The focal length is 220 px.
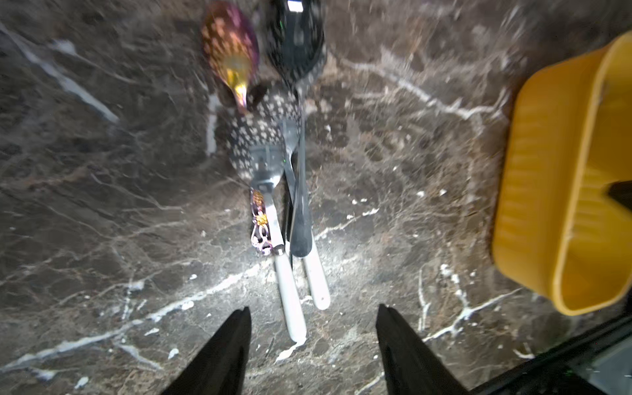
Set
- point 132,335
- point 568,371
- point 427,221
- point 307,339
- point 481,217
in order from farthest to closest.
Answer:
point 568,371 → point 481,217 → point 427,221 → point 307,339 → point 132,335

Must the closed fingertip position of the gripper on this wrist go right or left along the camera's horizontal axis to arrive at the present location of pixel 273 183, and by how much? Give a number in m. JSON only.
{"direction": "left", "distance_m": 0.027}

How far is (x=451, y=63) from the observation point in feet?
0.69

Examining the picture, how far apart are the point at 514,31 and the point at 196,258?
1.207ft

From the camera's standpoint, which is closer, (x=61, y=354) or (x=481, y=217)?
(x=61, y=354)

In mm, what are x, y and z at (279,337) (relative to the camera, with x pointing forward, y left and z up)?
(193, 27, -119)

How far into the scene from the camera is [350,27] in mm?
175

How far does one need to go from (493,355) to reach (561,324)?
0.507 ft

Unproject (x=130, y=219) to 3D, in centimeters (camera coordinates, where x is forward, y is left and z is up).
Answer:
(14.5, 11.8, -1.7)

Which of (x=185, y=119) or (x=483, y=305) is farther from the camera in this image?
(x=483, y=305)

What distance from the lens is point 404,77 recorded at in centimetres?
19.7

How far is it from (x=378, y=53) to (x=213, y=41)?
0.423 ft

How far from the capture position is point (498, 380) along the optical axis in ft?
1.02

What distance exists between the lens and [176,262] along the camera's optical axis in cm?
15.8

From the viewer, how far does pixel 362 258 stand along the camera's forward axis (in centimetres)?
20.9

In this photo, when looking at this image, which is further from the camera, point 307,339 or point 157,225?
point 307,339

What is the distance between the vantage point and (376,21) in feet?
0.59

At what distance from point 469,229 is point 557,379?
317mm

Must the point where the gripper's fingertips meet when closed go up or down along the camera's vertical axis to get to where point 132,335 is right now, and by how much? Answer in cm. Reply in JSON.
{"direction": "down", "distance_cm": 4.4}

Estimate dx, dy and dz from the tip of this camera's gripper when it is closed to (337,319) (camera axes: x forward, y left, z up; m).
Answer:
(0.115, -0.025, -0.062)

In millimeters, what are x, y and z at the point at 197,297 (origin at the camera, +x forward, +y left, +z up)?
(166, 85, -74)

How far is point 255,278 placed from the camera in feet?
0.59

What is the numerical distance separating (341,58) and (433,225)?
0.584ft

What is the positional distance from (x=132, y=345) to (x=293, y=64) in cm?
21.6

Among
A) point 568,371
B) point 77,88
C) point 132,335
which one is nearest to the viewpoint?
point 77,88

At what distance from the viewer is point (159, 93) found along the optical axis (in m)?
0.14

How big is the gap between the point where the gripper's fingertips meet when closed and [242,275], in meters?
0.10
